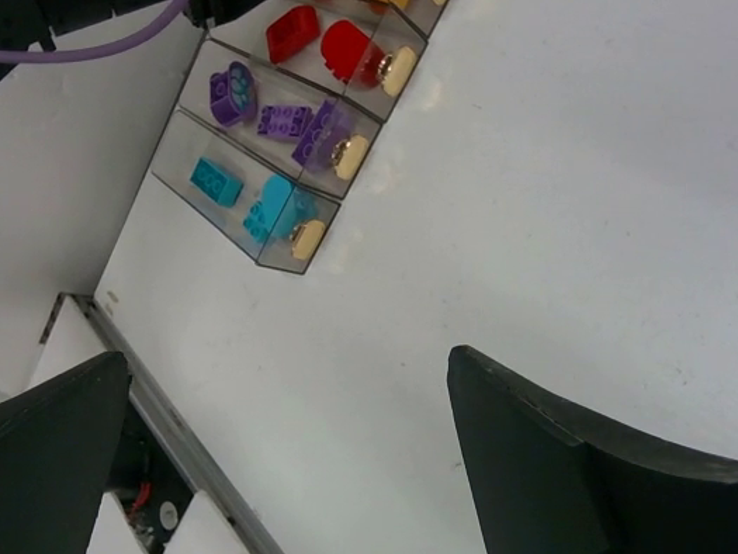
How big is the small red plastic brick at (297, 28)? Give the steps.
Physical span ≈ 5.7 cm
Edges: (268, 50), (315, 16)
Apparent span = √((315 − 268)² + (50 − 16)²) = 58 px
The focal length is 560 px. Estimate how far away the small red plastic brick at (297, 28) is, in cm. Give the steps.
Distance from the camera = focal length × physical span / apparent span = 560 × 5.7 / 58 = 55.0 cm
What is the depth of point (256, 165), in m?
0.60
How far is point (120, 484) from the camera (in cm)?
62.9
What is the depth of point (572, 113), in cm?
39.4
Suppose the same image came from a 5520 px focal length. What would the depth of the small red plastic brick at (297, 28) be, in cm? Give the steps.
Distance from the camera = focal length × physical span / apparent span = 5520 × 5.7 / 58 = 542.5 cm
